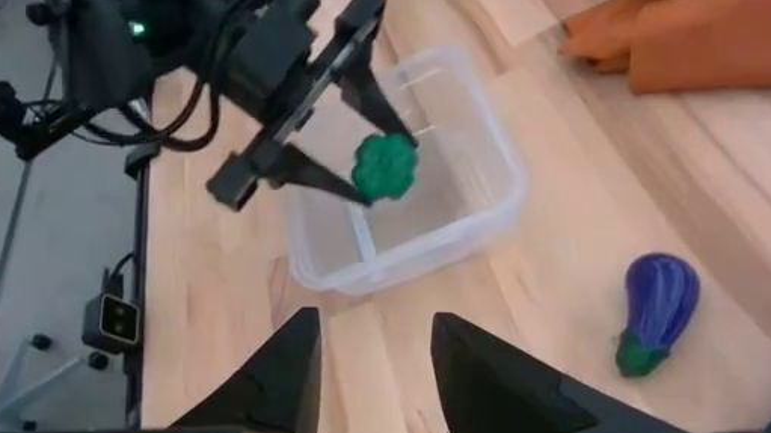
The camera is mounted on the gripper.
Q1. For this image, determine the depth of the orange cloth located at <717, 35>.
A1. Somewhere near 31.8 centimeters.

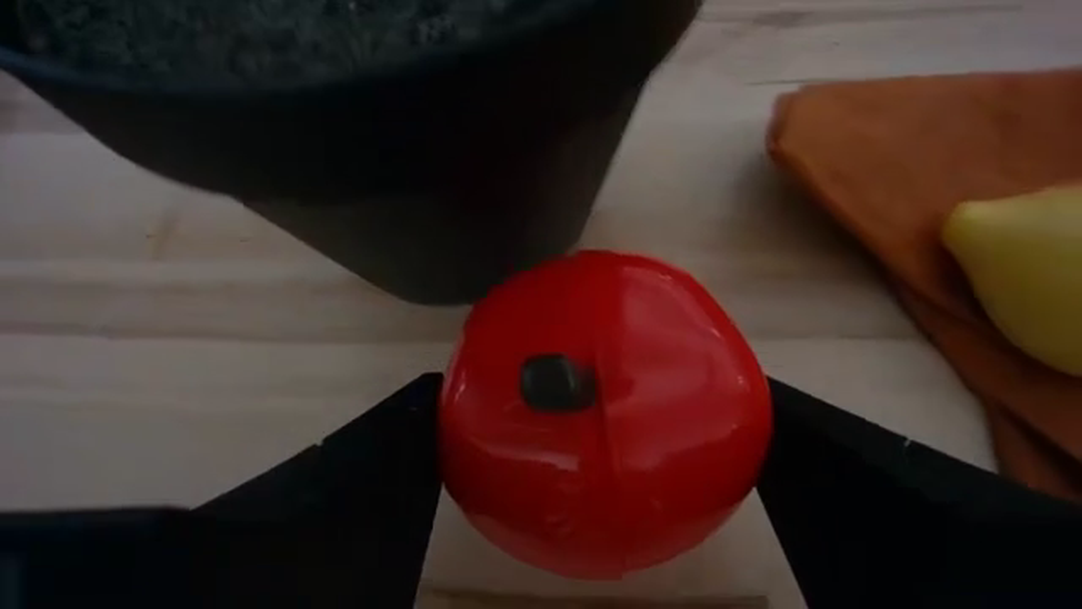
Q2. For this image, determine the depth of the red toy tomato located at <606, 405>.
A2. Somewhere near 8.0 centimeters.

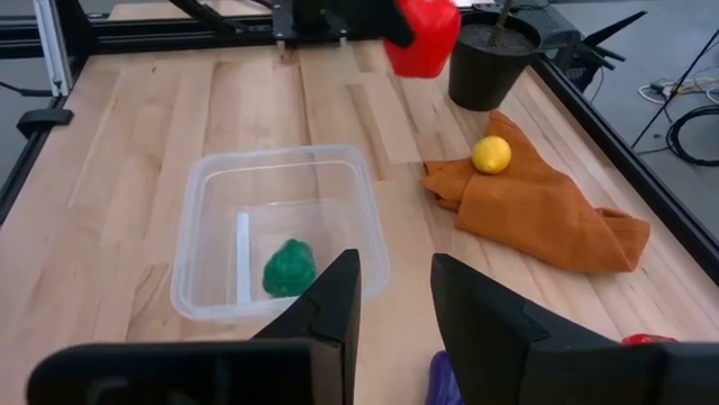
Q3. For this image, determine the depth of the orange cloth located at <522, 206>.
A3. Somewhere near 38.0 centimeters.

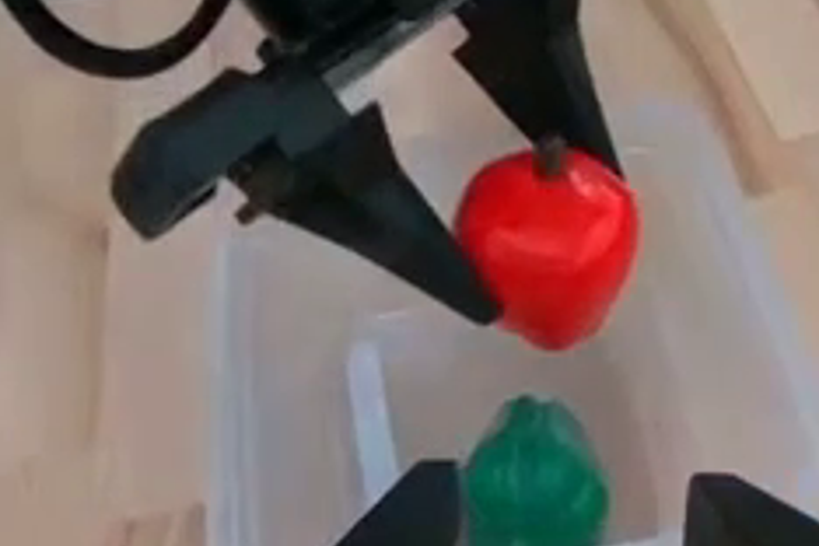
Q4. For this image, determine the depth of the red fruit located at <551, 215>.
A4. Somewhere near 32.4 centimeters.

